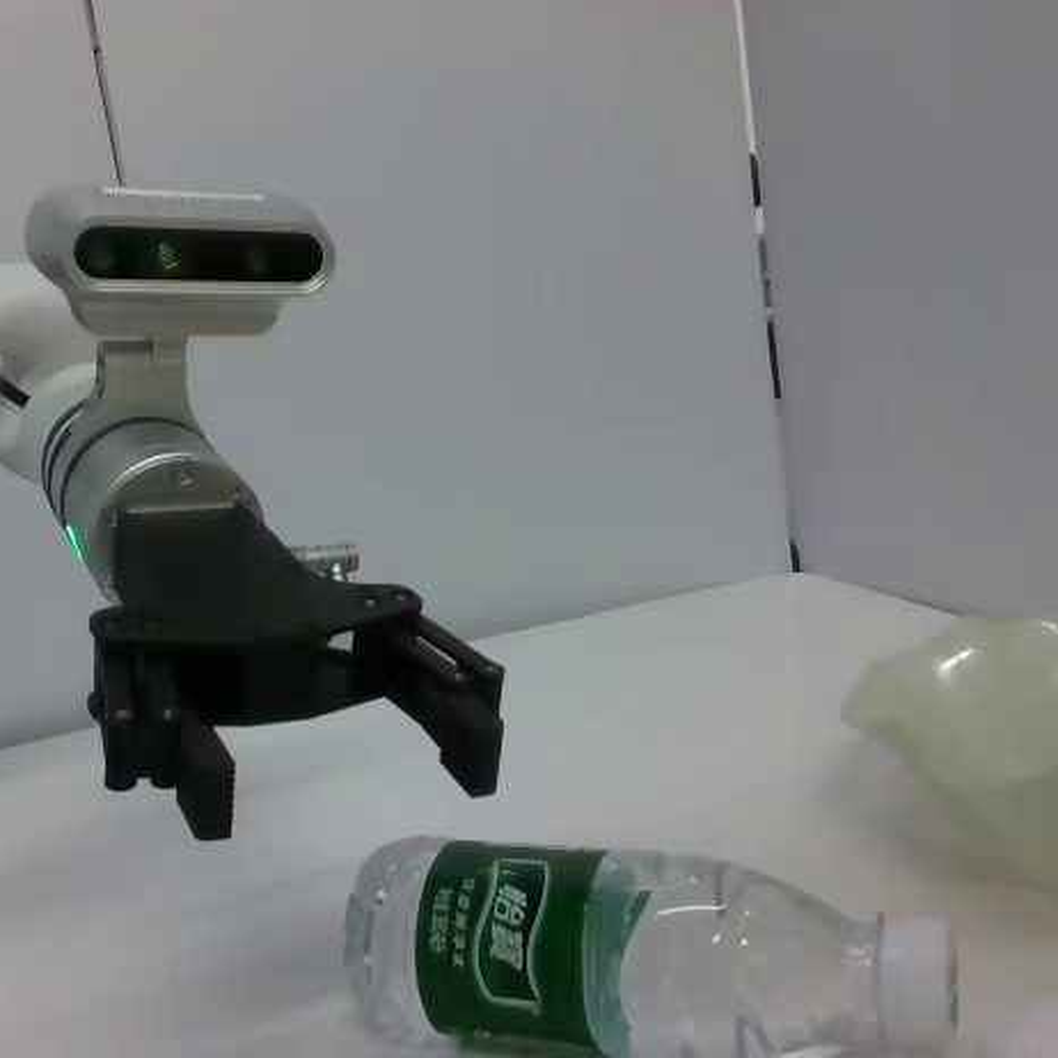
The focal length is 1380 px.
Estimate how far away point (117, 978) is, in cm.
52.1
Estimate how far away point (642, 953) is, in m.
0.39
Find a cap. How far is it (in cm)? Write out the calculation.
Pixel: (917, 949)
Edge pixels: (878, 984), (956, 984)
Size in the image = 956 − 878 = 78 px
Physical size ≈ 2.0 cm
Distance = focal length × physical size / size in the image = 1380 × 2.0 / 78 = 35.4 cm
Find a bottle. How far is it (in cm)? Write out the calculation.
Pixel: (617, 953)
Edge pixels: (347, 936), (955, 975)
Size in the image = √((955 − 347)² + (975 − 936)²) = 609 px
Physical size ≈ 17.5 cm
Distance = focal length × physical size / size in the image = 1380 × 17.5 / 609 = 39.7 cm
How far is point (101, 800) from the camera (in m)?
0.71
